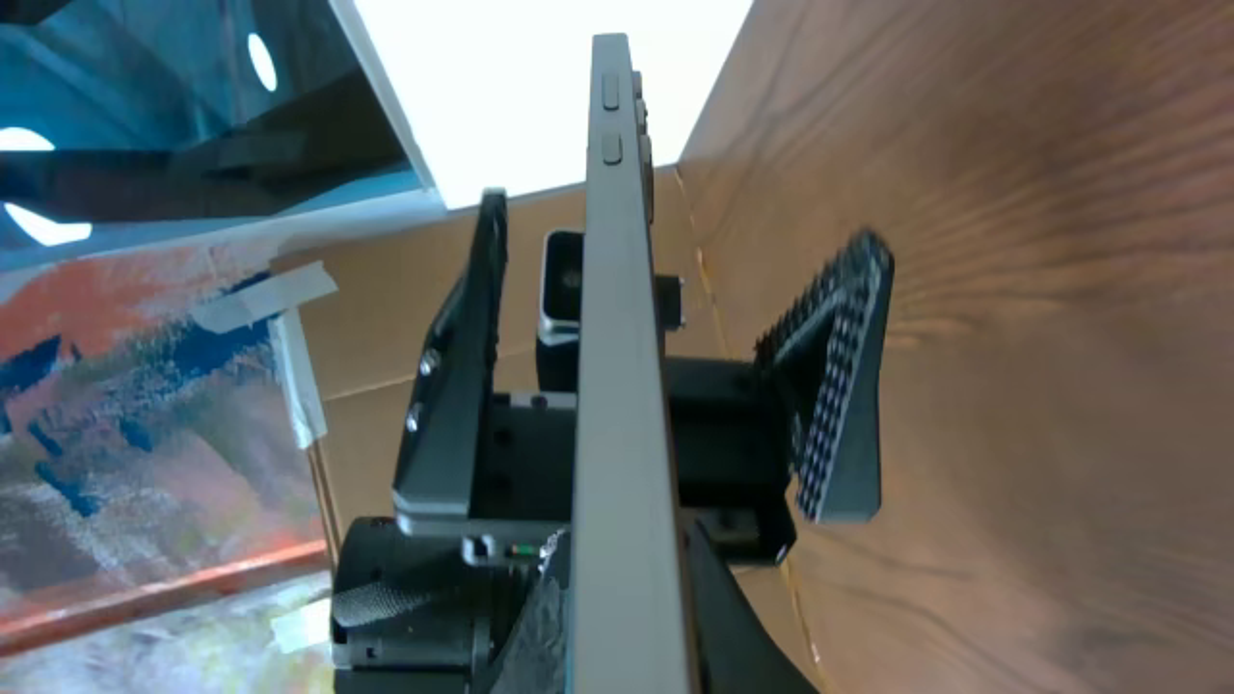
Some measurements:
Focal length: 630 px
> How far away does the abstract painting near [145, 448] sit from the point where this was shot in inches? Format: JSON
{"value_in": 30.1}
